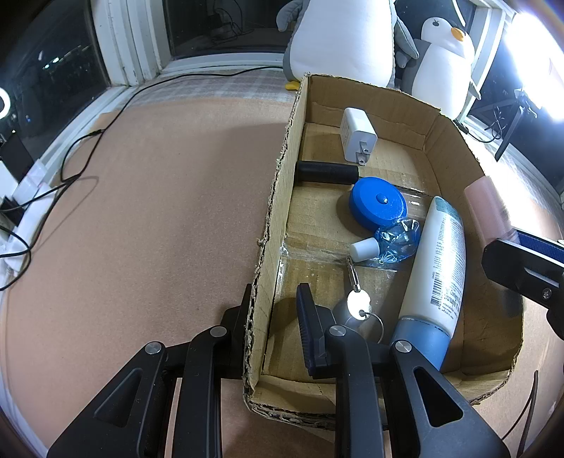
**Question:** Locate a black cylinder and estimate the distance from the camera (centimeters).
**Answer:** (x=326, y=172), 16.4 centimetres

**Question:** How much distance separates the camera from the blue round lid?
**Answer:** 15.1 centimetres

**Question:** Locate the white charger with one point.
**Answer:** (x=357, y=140)

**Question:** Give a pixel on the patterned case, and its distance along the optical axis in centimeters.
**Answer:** Not in view

